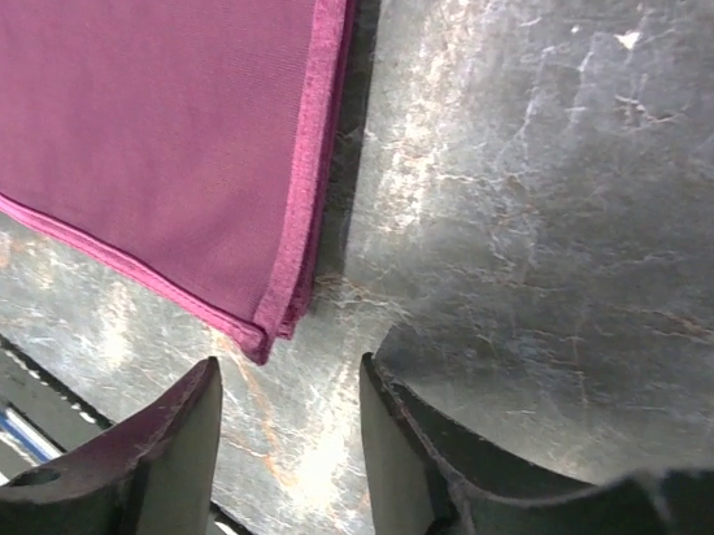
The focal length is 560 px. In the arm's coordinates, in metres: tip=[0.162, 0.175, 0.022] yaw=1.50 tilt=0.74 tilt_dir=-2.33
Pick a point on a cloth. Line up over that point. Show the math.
Cloth: at (125, 113)
Spot straight below the gripper: (324, 344)
Offset right in the image ≈ -0.065 m
Offset up in the image ≈ 0.061 m
Image right, in the arm's axes = (cos(yaw), sin(yaw)) = (cos(1.50), sin(1.50)) = (0.071, 0.997)
Image up, in the arm's axes = (-sin(yaw), cos(yaw)) = (-0.997, 0.071)
Move = offset right × image right + offset up × image up = -0.065 × (0.071, 0.997) + 0.061 × (-0.997, 0.071) = (-0.065, -0.060) m
Goal = tip + move = (0.162, 0.175) + (-0.065, -0.060) = (0.097, 0.115) m
Distance to move = √((-0.065)² + (-0.060)²) = 0.088 m
Already lined up (within 0.02 m)? 0.088 ≥ 0.02, so no
